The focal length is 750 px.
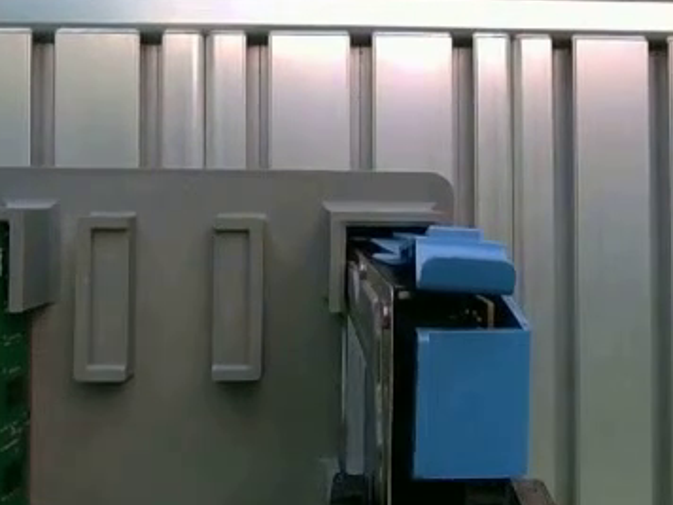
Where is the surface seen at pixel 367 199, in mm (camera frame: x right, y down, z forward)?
(12, -20, 279)

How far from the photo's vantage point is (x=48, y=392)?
0.926ft

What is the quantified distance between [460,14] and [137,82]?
0.413 ft

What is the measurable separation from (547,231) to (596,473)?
0.321 feet

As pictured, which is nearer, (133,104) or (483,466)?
(483,466)

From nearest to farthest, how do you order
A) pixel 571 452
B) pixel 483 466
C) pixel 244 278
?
1. pixel 483 466
2. pixel 244 278
3. pixel 571 452

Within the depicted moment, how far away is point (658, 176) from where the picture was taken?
293mm

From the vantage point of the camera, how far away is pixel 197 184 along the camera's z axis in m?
0.277

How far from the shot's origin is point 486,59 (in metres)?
0.285

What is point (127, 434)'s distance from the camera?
0.284 metres

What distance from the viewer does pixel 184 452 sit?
0.933ft

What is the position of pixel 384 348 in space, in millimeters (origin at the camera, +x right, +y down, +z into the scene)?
(8, 16, 131)

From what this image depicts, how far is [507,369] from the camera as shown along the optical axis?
12.9 cm

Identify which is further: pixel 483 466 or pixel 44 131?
pixel 44 131

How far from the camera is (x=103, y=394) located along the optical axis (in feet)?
0.926

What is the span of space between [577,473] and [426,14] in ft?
0.622

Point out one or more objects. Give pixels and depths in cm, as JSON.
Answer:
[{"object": "green memory stick", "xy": [6, 428], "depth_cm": 26.6}]

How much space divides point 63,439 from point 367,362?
17.4 centimetres
